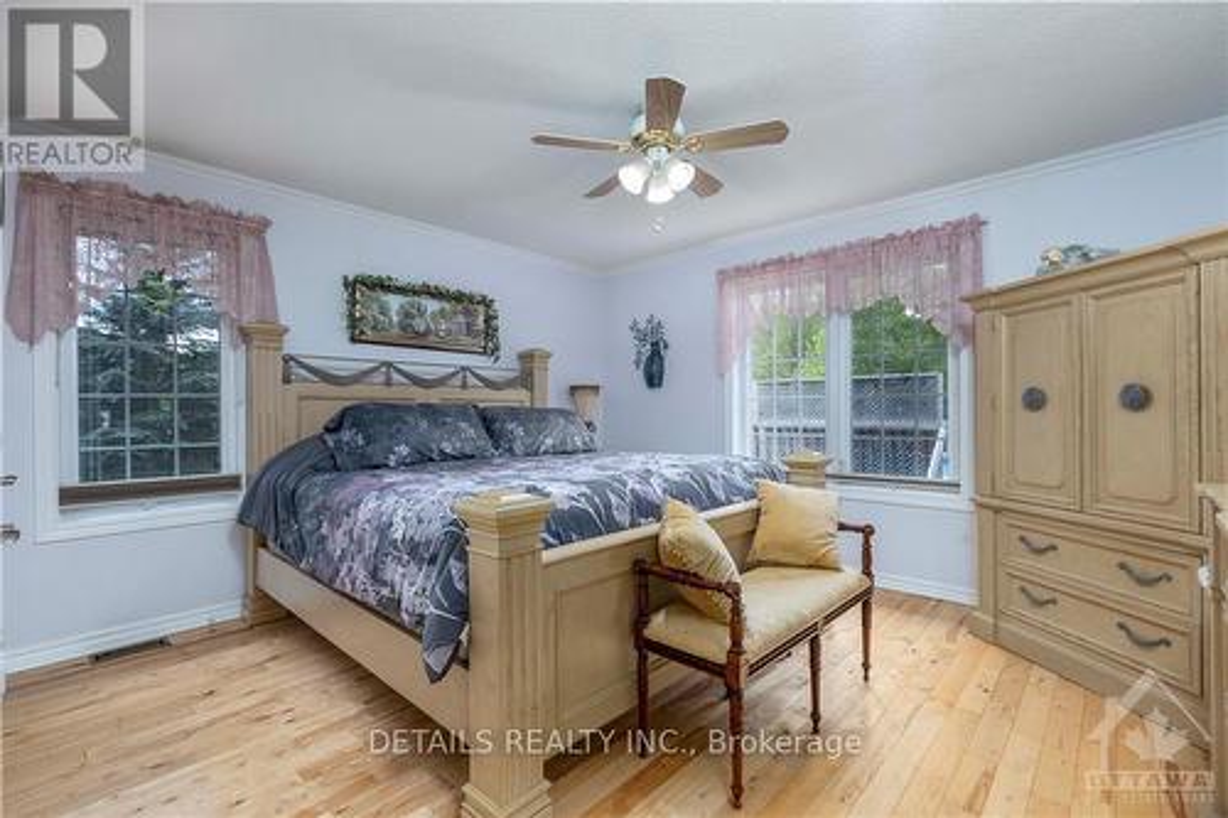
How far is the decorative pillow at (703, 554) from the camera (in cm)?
185.4
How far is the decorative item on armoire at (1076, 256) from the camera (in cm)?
259.4
